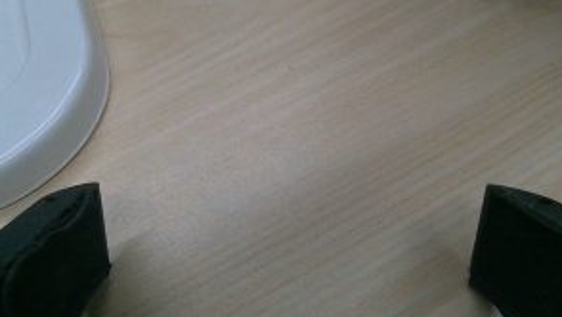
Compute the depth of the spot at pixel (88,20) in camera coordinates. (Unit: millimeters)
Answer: 126
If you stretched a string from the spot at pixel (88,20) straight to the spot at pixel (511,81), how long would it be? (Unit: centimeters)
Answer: 13.1
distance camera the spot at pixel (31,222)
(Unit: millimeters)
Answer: 69
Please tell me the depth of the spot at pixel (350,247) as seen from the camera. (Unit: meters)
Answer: 0.104
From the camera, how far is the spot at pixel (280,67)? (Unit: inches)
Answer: 5.2
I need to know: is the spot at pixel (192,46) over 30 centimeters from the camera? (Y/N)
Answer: N
